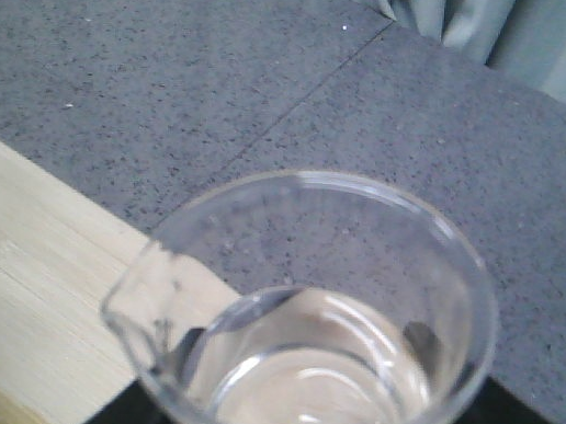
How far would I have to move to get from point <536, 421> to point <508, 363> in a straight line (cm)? 19.7 centimetres
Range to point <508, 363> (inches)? 10.0 inches
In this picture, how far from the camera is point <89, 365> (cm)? 19.9 centimetres
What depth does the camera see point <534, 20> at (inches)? 16.9 inches
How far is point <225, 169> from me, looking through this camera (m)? 0.307 metres
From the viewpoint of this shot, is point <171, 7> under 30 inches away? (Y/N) Y
